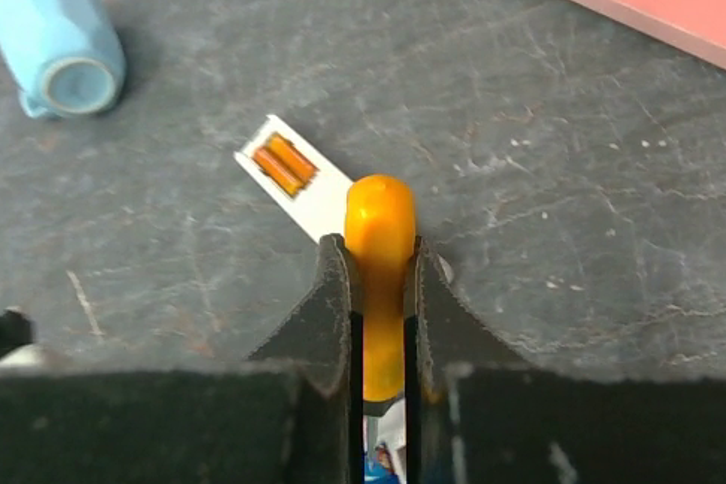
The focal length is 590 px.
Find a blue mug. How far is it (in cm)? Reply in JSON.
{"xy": [50, 26], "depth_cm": 40.0}
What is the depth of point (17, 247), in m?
0.426
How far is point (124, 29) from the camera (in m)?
0.489
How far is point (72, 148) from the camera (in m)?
0.449
